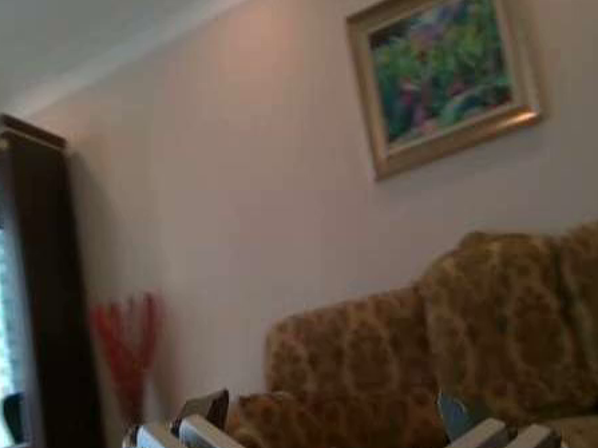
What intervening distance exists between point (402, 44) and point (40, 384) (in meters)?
2.223

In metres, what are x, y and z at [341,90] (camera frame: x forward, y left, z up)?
(2.272, -0.220, 0.513)

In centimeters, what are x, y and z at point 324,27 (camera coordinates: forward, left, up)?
(232.9, -13.3, 77.0)

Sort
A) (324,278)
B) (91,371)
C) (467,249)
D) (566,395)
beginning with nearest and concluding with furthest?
(566,395)
(467,249)
(324,278)
(91,371)

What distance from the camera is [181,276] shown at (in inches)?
96.71

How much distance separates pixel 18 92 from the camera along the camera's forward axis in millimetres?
2915

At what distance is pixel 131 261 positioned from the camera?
2560 mm

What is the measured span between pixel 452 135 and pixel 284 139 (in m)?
0.853

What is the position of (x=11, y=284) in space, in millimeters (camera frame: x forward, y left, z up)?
(2244, 1483, -234)

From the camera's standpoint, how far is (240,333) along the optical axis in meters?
2.318

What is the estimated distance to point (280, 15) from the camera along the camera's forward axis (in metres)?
2.412

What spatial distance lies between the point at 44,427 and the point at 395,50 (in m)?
2.257

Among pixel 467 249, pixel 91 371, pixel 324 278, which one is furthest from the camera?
pixel 91 371

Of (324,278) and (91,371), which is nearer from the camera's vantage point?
(324,278)

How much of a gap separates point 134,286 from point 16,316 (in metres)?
0.586

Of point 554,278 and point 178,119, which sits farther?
point 178,119

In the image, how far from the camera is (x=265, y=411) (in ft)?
4.760

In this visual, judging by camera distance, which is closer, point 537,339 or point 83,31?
point 537,339

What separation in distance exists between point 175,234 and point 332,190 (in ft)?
3.022

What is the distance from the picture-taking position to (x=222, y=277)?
2379 millimetres

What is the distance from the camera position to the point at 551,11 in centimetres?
201.7

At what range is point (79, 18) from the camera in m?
2.565

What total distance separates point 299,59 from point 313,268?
83.7 cm
